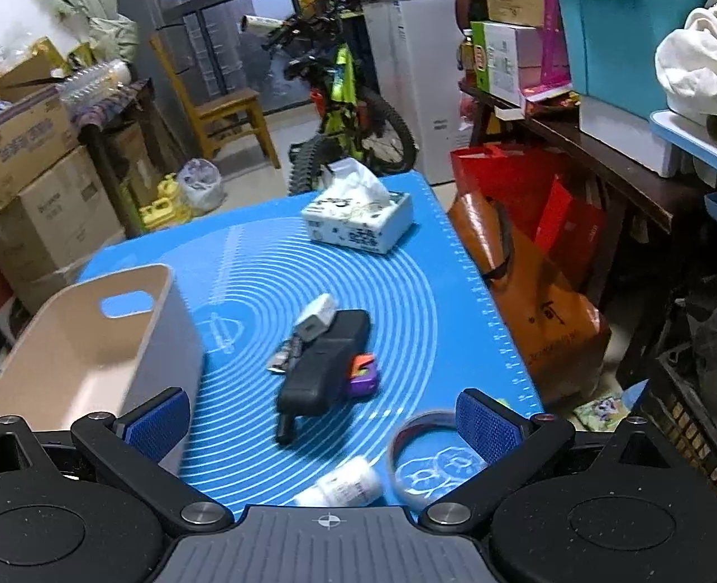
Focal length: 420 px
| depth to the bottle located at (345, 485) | 0.281 meters |
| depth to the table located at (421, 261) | 0.531 meters |
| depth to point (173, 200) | 1.749 meters |
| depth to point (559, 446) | 0.077 meters |
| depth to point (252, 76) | 2.912 meters |
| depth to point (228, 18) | 2.575 meters |
